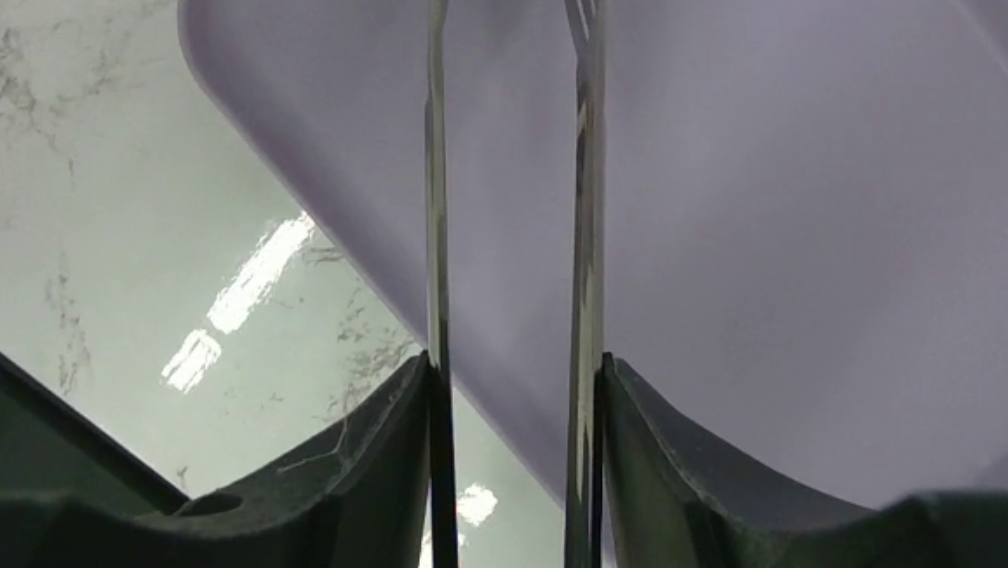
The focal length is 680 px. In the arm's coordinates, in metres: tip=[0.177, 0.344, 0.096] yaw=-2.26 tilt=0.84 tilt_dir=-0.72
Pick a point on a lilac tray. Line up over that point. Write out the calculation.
Lilac tray: pixel (846, 256)
Where the gripper would land: (509, 337)
Gap right in the image ≈ 0.116 m
Gap up in the image ≈ 0.026 m
Image right, in the arm's axes = (cos(yaw), sin(yaw)) = (cos(-2.26), sin(-2.26)) = (-0.636, -0.772)
Image up, in the arm's axes = (-sin(yaw), cos(yaw)) = (0.772, -0.636)
Move = gap right × image right + gap up × image up = 0.116 × (-0.636, -0.772) + 0.026 × (0.772, -0.636) = (-0.054, -0.106) m
Target = tip + move = (0.177, 0.344) + (-0.054, -0.106) = (0.123, 0.238) m
Distance to move = √((-0.054)² + (-0.106)²) = 0.119 m
Lined up already (within 0.02 m)? 0.119 ≥ 0.02, so no
